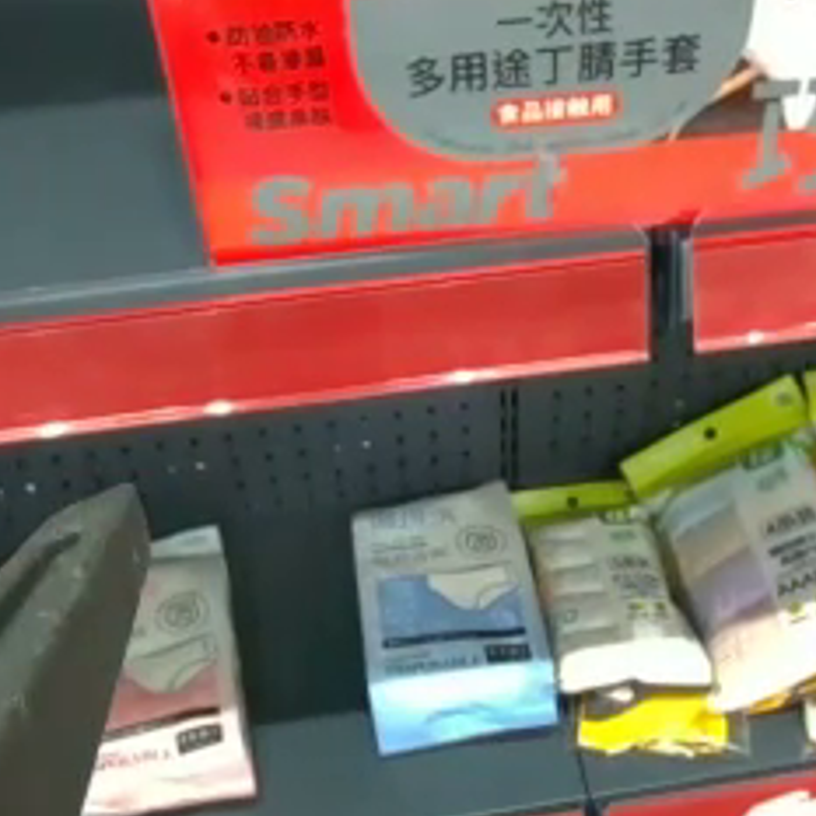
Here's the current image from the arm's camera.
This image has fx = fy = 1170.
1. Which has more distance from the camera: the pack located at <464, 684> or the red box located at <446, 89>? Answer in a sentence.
Between the red box located at <446, 89> and the pack located at <464, 684>, the object deeper in the scene is the pack.
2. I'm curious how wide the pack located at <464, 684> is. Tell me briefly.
Measured across, the pack located at <464, 684> comes to 11.1 cm.
